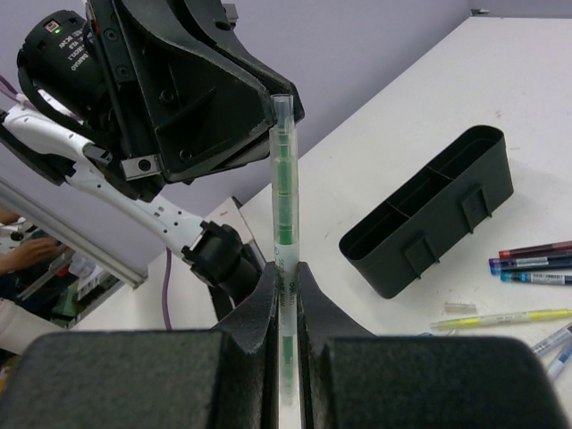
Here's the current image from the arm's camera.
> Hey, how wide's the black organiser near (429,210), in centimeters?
10.4 cm
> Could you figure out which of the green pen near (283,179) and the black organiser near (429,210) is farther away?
the black organiser
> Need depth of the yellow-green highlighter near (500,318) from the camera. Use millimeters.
375 mm
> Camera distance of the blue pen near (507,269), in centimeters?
40.2 cm
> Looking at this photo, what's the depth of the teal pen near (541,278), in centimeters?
37.7 cm
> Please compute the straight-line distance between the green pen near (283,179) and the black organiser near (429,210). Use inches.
12.9 in
